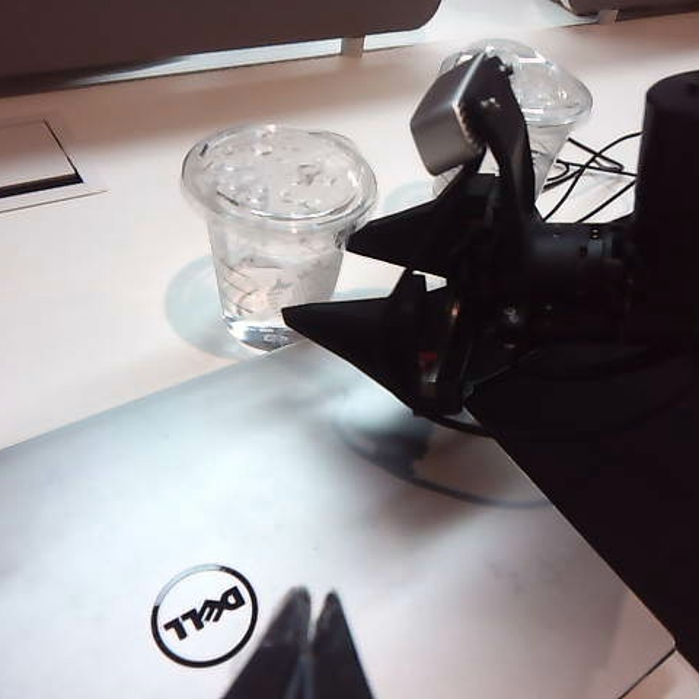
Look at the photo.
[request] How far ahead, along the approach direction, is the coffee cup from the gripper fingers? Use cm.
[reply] 23.0
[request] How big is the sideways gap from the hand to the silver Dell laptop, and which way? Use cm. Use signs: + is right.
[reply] -9.7
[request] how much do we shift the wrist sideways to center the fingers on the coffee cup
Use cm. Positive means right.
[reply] -4.0
